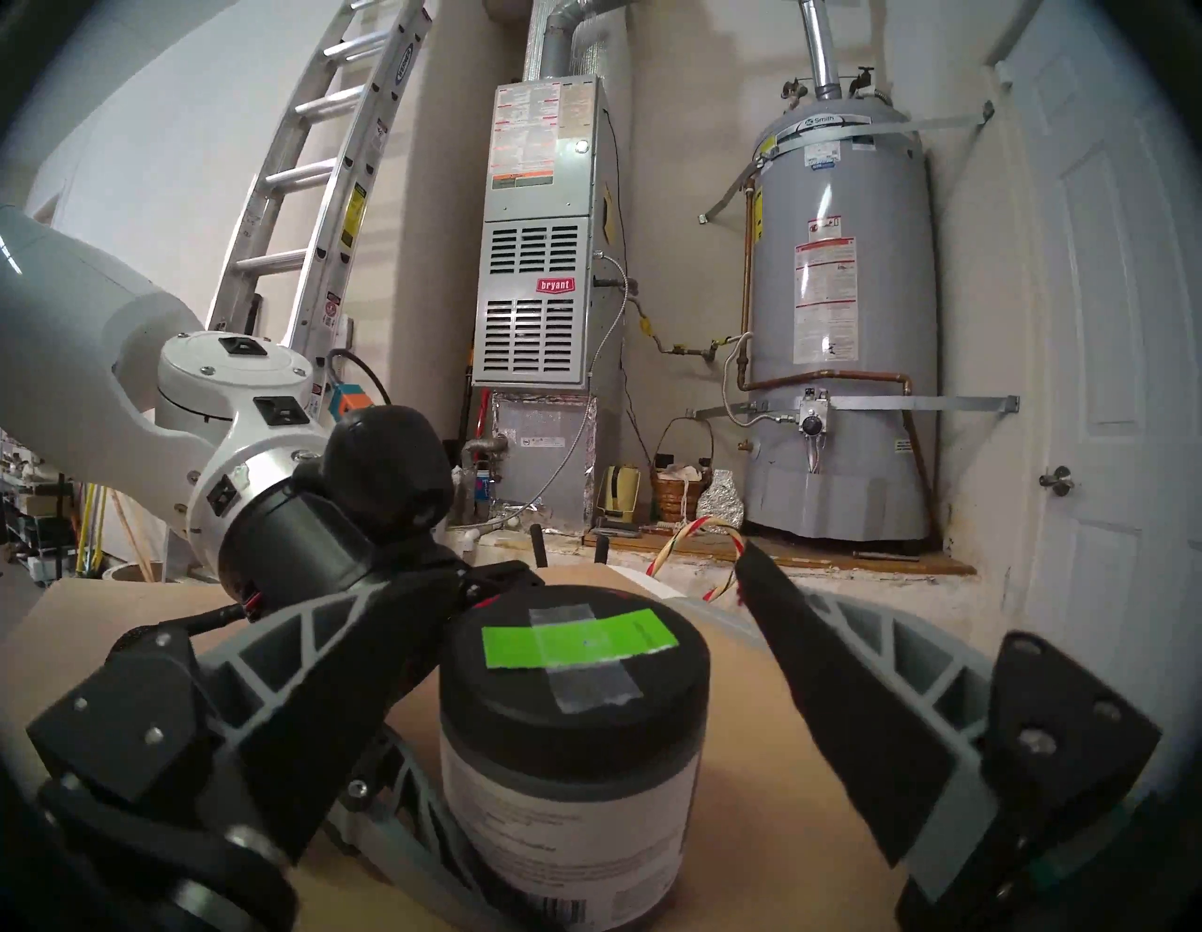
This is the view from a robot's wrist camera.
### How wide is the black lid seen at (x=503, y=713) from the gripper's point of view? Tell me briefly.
About 6.2 centimeters, judging by the image.

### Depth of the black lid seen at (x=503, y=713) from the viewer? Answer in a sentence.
It's 8.7 centimeters away.

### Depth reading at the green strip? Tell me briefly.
Approximately 12.0 centimeters.

